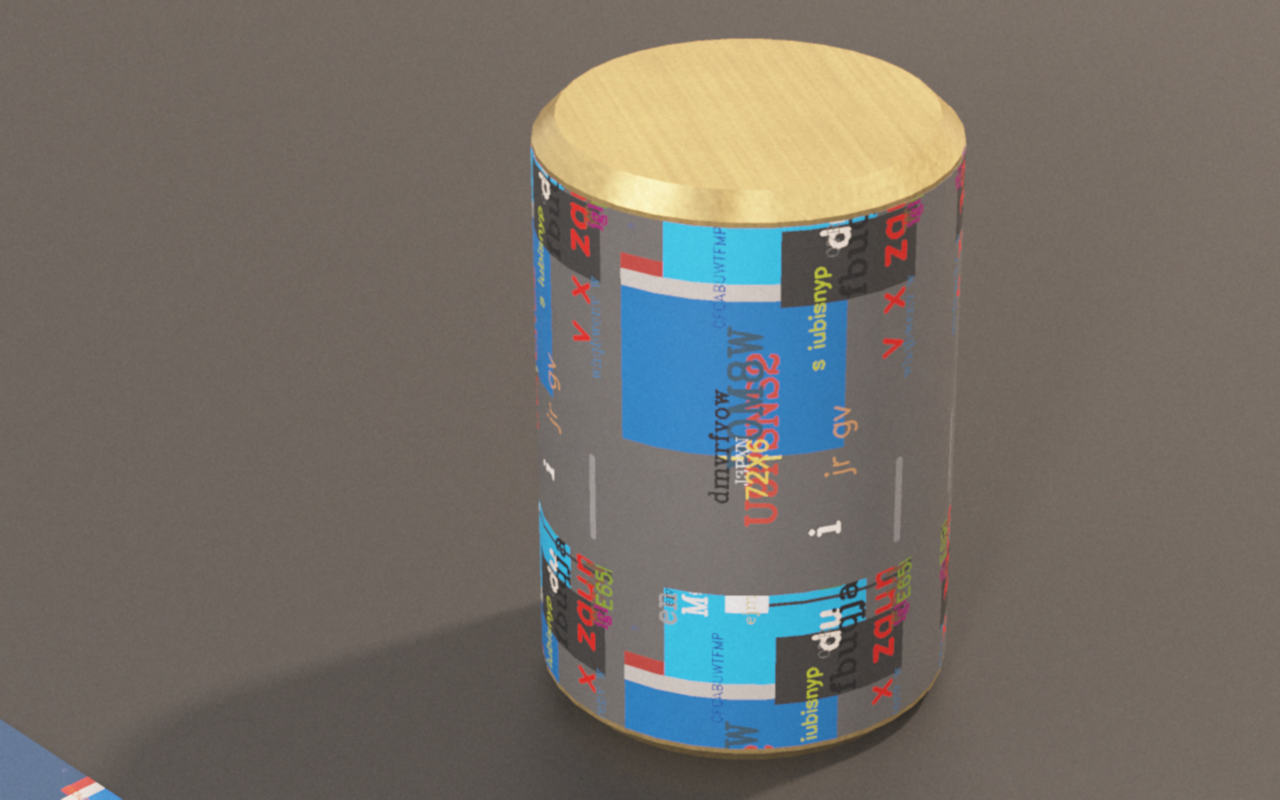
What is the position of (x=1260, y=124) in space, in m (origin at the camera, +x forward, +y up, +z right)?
(0.853, 0.069, 0.155)

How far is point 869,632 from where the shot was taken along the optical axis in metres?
0.592

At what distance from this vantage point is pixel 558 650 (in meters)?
0.611

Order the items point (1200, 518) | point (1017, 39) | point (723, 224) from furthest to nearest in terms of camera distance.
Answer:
point (1017, 39) > point (1200, 518) > point (723, 224)

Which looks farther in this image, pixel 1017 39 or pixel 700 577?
pixel 1017 39

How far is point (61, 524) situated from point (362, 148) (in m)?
0.192

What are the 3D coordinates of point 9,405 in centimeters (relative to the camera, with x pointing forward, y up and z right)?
(72.3, -0.1, -13.4)

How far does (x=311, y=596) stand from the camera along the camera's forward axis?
0.652 m

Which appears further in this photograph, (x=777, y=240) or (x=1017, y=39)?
(x=1017, y=39)

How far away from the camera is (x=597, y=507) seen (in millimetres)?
585

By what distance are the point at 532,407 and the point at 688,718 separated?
0.141 metres

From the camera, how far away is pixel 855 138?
569 mm

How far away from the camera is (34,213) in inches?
31.88

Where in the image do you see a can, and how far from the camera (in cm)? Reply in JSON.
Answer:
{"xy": [746, 392], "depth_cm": 56.3}

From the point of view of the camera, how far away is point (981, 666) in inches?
24.74

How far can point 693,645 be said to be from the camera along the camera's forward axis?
1.927 ft

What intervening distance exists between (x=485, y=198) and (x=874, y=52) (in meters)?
0.135

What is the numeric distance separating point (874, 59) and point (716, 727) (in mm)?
120
